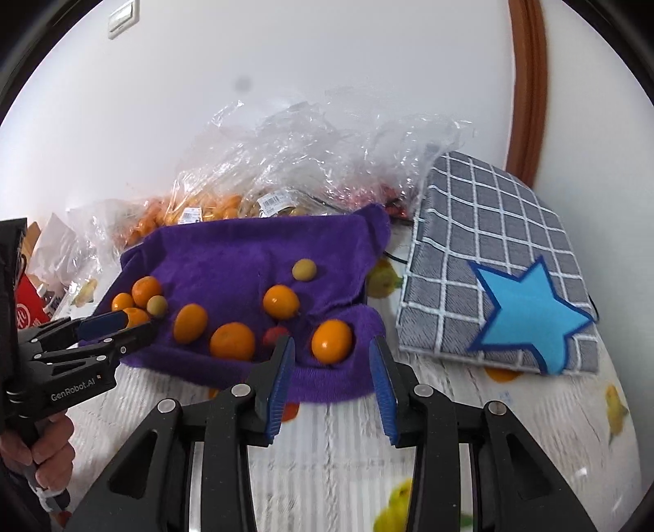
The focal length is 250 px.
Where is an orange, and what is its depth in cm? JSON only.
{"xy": [332, 342], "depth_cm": 18.9}
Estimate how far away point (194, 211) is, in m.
0.377
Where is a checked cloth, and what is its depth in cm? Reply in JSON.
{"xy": [470, 246], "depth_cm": 26.0}
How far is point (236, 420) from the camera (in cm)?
6.2
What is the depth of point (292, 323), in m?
0.230
